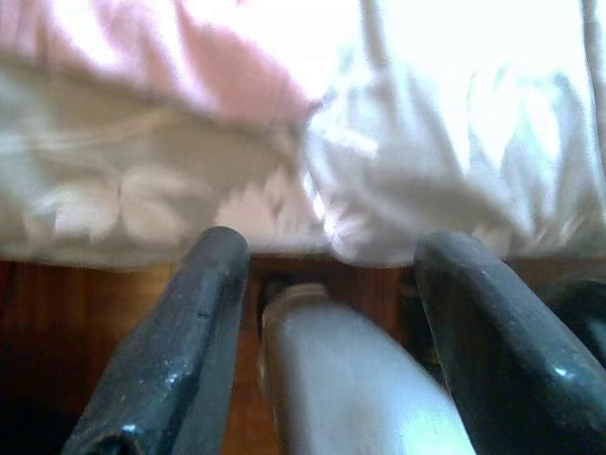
Tell me the distance from the viewpoint to pixel (464, 376). Measure in centimeters. Digits only.
=> 7.6
From the camera's point of view, is pixel (192, 28) or pixel (489, 320) farther away?
=> pixel (192, 28)
Pick the farther one: pixel (98, 27) or pixel (399, 141).
=> pixel (399, 141)
